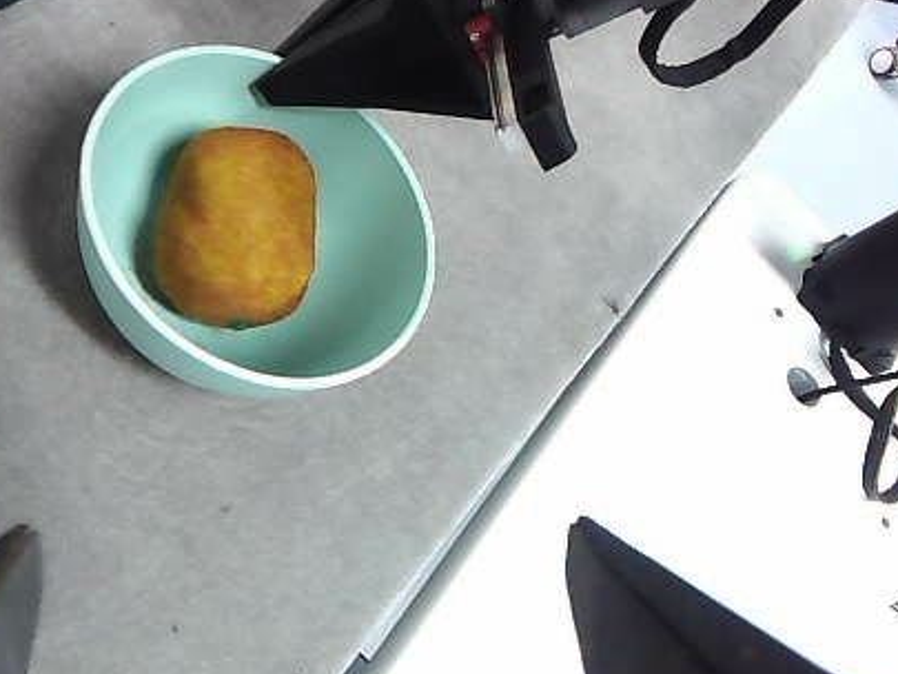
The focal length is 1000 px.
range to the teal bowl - 34.7 centimetres
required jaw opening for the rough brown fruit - 5.2 centimetres
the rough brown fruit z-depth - 31.9 centimetres
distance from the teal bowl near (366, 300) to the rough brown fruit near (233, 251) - 5.4 centimetres
